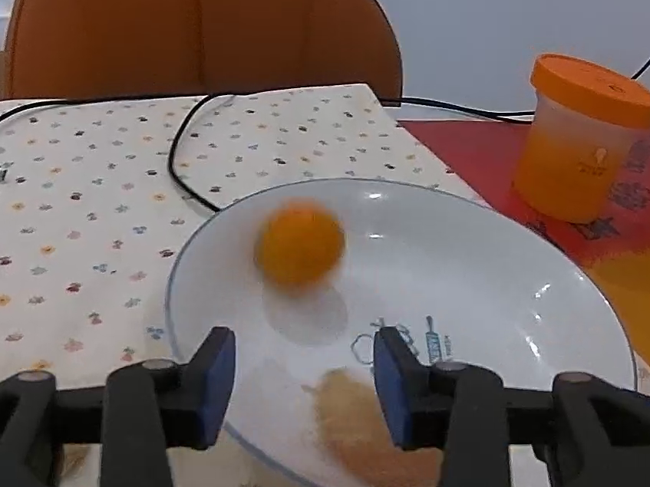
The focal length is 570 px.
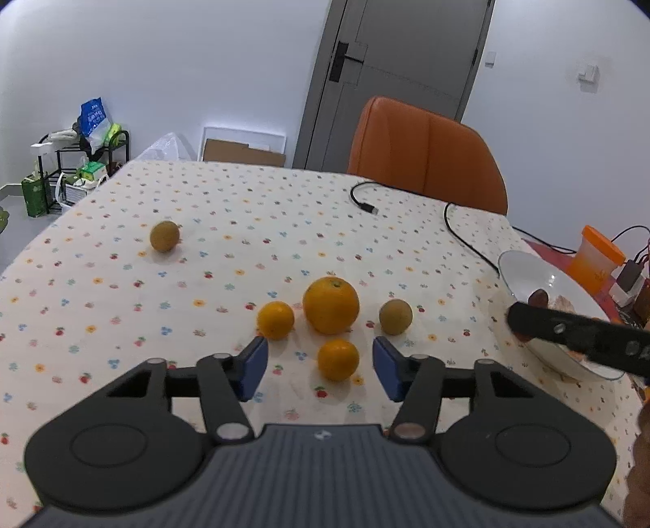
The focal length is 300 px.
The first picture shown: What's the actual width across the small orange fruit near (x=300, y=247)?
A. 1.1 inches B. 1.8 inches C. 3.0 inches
B
